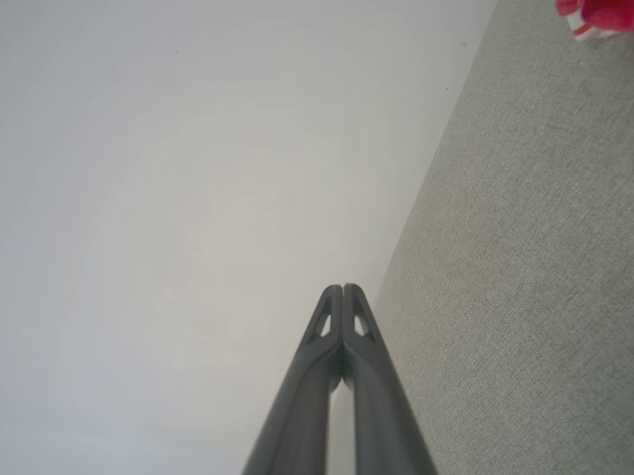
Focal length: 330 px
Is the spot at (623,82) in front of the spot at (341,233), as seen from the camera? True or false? True
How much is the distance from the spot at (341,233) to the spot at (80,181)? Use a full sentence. The Euclidean distance from the spot at (341,233) to the spot at (80,181) measures 0.436 meters.
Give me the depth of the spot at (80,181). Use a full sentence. The spot at (80,181) has a depth from the camera of 0.539 meters.
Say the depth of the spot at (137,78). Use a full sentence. The spot at (137,78) lies at roughly 0.484 meters from the camera.
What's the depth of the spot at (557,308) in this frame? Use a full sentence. The distance from the camera to the spot at (557,308) comes out to 0.153 meters.
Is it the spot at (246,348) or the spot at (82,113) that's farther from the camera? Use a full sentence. In this photo, of the spot at (246,348) and the spot at (82,113), the more distant one is the spot at (246,348).
